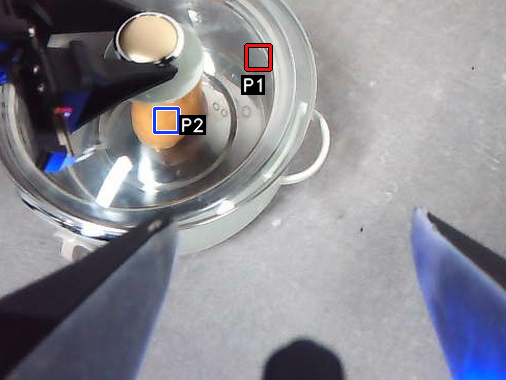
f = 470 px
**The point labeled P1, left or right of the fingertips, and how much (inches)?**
left: 1.3

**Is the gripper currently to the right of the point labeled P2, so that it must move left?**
Yep.

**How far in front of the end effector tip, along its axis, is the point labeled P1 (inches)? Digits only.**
11.4

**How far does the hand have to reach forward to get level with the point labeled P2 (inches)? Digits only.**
10.0

